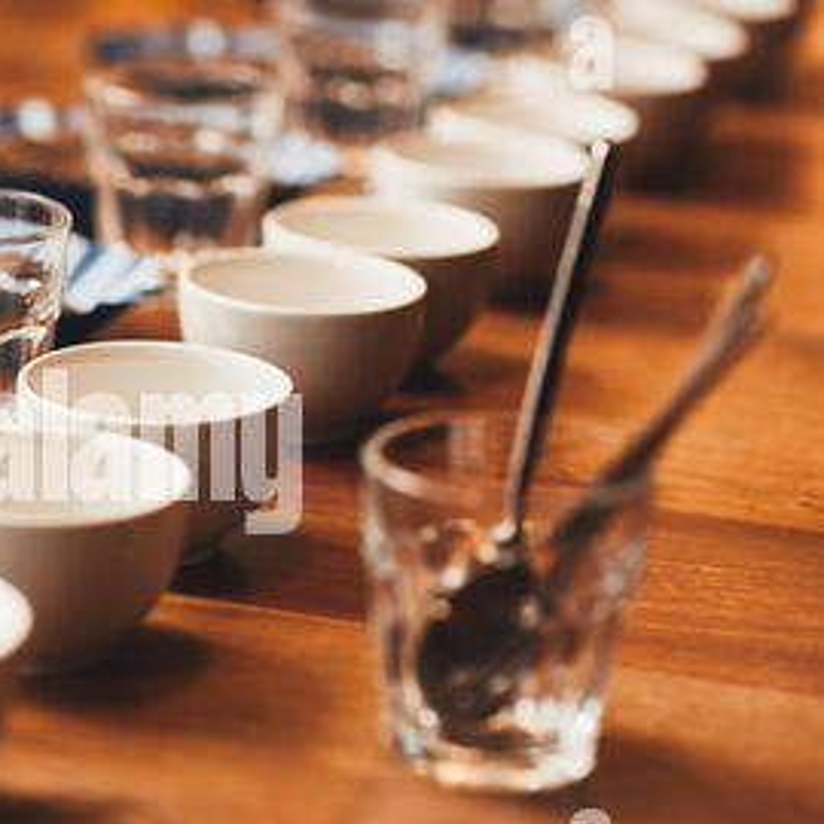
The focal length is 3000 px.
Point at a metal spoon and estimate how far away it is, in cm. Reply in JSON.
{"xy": [505, 566], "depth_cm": 78.6}
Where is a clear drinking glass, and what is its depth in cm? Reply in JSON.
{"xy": [437, 553], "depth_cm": 78.9}
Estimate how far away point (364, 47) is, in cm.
152.9
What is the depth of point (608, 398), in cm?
113.0
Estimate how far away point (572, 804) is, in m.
0.783
